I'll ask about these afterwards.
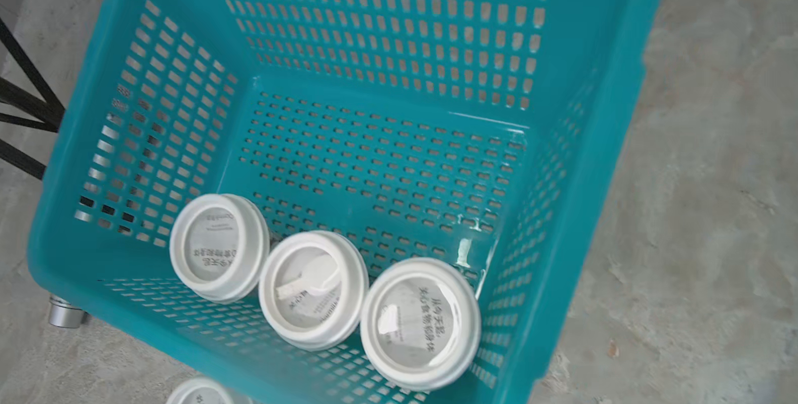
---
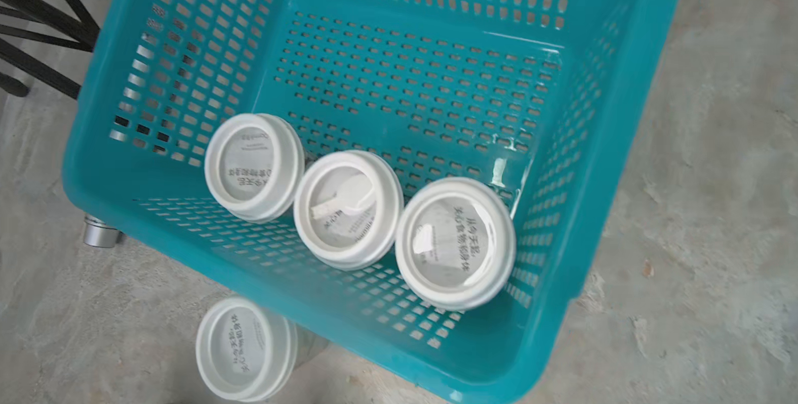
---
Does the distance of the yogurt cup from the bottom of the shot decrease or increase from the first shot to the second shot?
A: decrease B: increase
B
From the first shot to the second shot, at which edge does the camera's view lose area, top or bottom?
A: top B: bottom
A
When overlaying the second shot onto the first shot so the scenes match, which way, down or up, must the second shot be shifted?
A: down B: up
A
